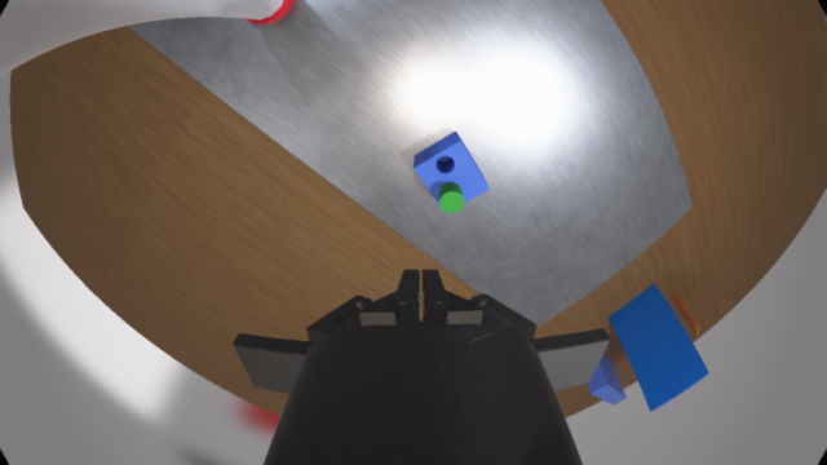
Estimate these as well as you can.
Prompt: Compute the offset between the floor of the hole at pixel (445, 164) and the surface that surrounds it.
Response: 0.05 metres

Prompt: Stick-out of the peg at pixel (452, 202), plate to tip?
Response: 0.03 metres

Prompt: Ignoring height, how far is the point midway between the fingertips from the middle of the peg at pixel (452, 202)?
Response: 0.10 metres

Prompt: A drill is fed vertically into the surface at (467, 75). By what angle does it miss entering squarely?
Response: 0 deg

